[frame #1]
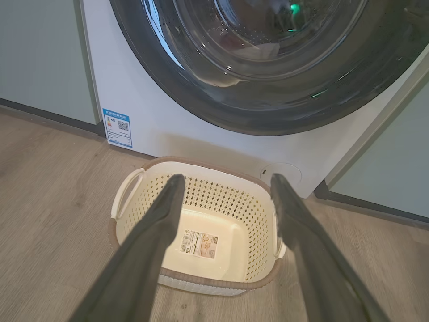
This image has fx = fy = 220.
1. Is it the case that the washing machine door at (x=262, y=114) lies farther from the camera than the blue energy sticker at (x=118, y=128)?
No.
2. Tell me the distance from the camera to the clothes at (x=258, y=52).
39 cm.
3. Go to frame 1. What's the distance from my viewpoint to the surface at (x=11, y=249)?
46 cm.
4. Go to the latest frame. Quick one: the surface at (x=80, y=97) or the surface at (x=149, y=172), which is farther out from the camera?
The surface at (x=80, y=97).
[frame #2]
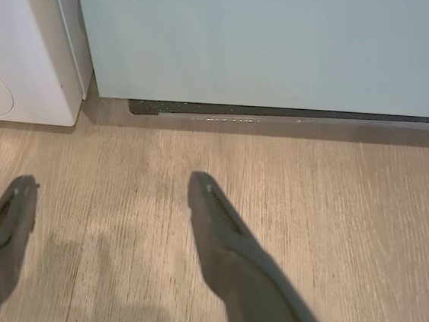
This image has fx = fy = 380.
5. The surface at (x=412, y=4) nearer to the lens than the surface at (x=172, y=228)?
Yes.
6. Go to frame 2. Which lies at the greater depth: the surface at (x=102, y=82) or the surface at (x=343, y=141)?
The surface at (x=343, y=141).
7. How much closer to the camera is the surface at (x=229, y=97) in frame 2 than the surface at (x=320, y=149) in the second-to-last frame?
16 cm.
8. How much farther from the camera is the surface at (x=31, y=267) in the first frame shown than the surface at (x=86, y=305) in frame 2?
11 cm.
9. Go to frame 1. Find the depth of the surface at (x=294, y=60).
38 cm.
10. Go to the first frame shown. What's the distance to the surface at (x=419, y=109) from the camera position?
39 cm.
